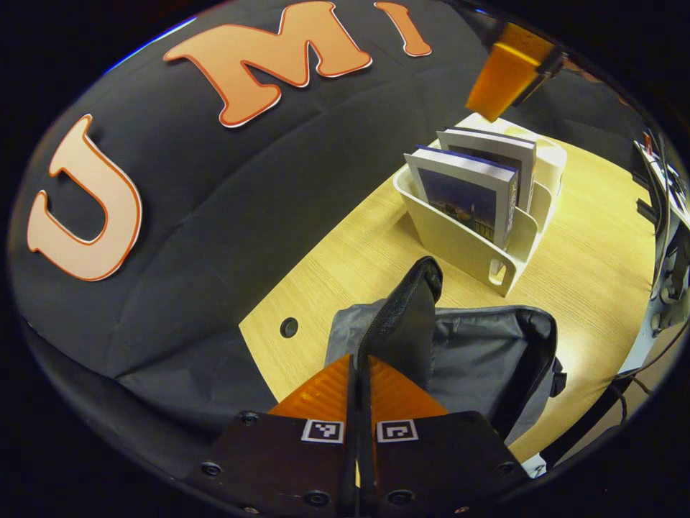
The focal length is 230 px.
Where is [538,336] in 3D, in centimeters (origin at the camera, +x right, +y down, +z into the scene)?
(30.3, 13.5, 24.5)

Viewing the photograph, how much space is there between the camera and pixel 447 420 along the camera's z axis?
5.9cm

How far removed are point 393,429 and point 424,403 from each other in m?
0.028

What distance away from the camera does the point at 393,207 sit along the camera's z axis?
0.577m

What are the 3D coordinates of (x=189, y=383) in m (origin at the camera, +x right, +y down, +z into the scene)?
(-0.518, 0.457, 0.517)

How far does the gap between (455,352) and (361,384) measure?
293 millimetres

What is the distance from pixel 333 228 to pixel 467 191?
1.337ft

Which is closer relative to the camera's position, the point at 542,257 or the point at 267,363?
the point at 542,257

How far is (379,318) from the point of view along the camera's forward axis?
0.148 m

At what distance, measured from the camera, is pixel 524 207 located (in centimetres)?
29.1

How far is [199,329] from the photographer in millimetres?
518

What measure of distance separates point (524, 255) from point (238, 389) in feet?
2.916

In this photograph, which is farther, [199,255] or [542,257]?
[199,255]

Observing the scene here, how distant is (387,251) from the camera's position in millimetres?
521

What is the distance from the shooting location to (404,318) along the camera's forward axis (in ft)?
0.510

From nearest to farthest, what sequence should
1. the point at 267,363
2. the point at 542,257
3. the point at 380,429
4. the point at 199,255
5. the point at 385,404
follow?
1. the point at 380,429
2. the point at 385,404
3. the point at 542,257
4. the point at 199,255
5. the point at 267,363

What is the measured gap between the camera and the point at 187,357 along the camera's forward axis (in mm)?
520

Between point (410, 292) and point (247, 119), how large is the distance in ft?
1.314

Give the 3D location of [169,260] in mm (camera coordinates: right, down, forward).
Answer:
(-363, 1, 373)

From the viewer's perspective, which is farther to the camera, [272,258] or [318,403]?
[272,258]

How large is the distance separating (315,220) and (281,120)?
0.950ft

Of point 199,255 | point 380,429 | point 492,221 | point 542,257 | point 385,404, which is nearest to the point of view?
point 380,429

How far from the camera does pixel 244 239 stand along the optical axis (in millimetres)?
470
